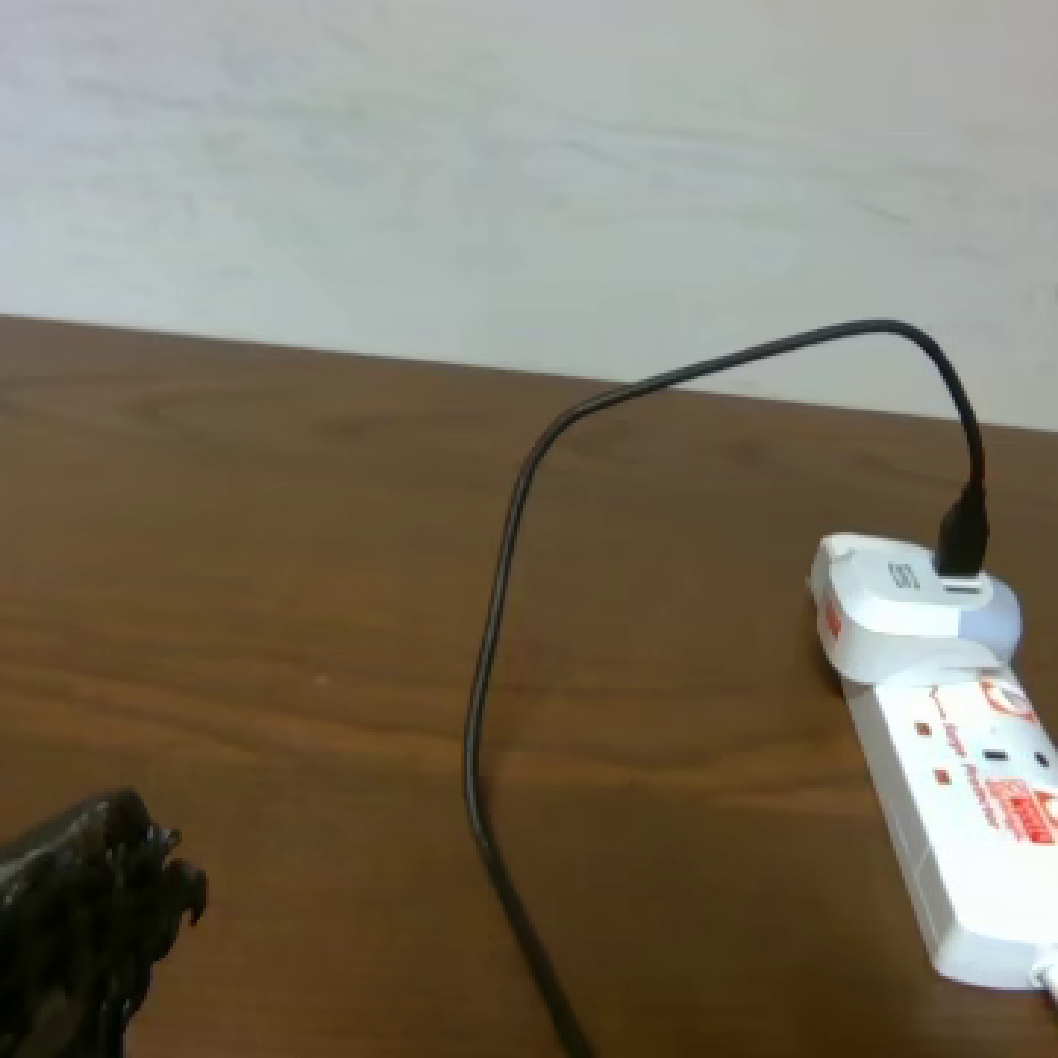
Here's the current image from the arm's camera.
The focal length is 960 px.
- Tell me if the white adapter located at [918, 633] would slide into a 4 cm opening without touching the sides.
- no
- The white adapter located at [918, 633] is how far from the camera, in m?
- I'd estimate 0.34 m.
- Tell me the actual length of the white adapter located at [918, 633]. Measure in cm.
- I'd put the white adapter located at [918, 633] at 16 cm.
